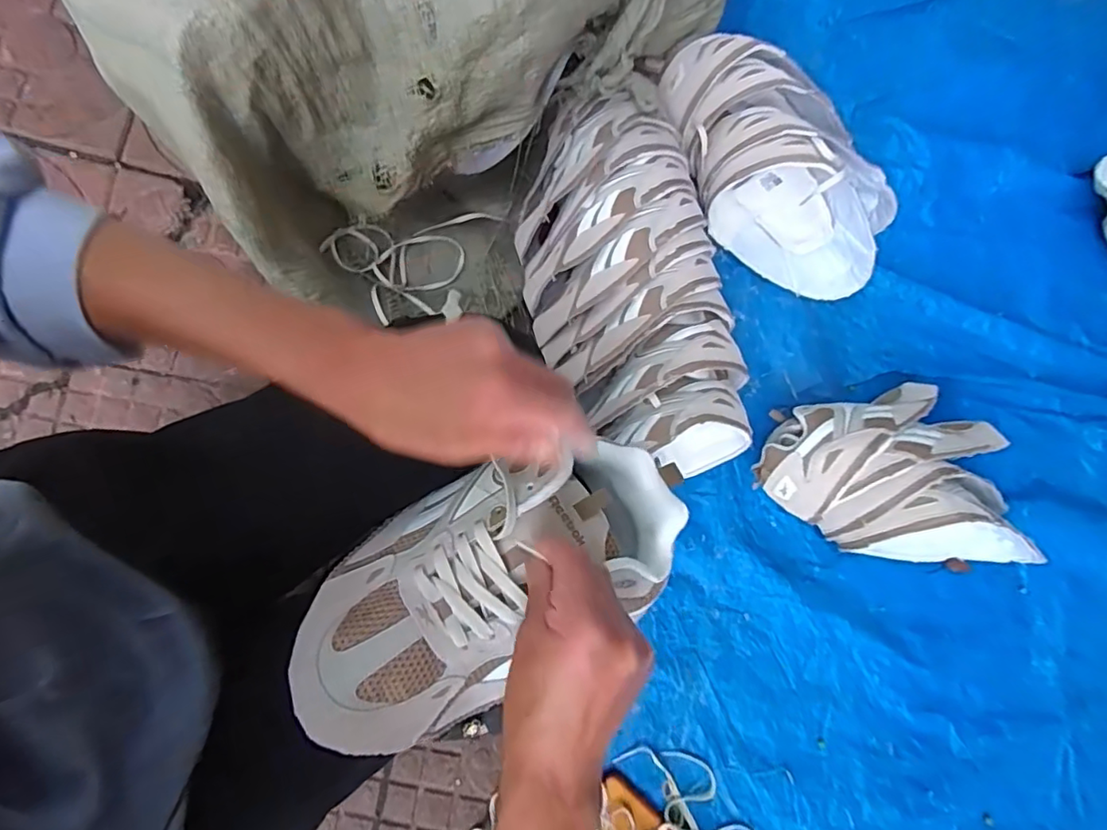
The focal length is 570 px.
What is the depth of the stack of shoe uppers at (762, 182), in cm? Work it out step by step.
Endpoints: (678, 47), (858, 291)
Real span: about 37.7 cm
Span in pixels = sqrt((858 - 678)^2 + (291 - 47)^2) = 303 px
Depth = focal length * real span / span in pixels = 570 * 37.7 / 303 = 70.9 cm
